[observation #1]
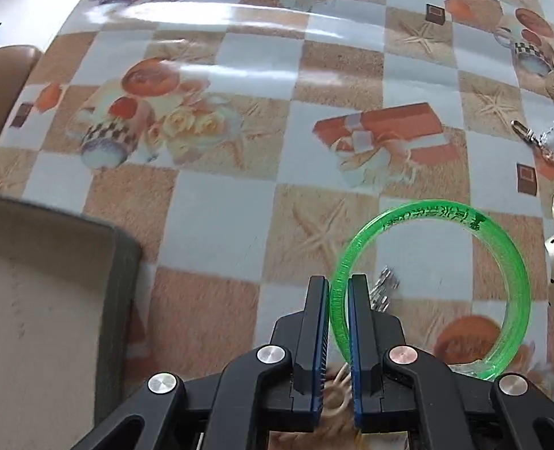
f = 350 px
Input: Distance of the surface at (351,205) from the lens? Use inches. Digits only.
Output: 8.7
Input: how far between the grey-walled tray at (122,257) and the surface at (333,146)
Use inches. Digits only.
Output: 6.0
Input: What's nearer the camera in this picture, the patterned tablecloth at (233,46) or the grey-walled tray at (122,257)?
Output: grey-walled tray
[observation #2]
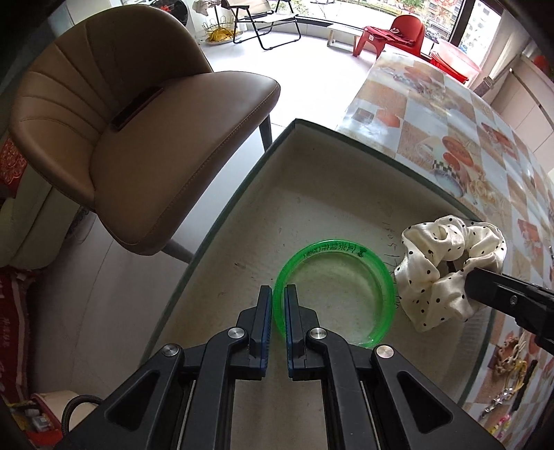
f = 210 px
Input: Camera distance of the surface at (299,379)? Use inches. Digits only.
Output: 2.6
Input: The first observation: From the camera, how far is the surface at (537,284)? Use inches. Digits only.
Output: 7.8
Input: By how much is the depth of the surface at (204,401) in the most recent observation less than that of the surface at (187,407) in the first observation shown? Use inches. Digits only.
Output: 1.1
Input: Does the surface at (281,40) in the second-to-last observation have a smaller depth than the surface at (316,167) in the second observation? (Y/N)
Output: N
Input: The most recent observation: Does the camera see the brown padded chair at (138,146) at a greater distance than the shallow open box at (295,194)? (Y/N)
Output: Y
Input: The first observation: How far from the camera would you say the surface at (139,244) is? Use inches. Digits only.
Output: 8.4
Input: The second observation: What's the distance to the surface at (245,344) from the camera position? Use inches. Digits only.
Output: 3.0
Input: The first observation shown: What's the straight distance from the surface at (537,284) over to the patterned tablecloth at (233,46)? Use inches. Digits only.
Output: 11.8
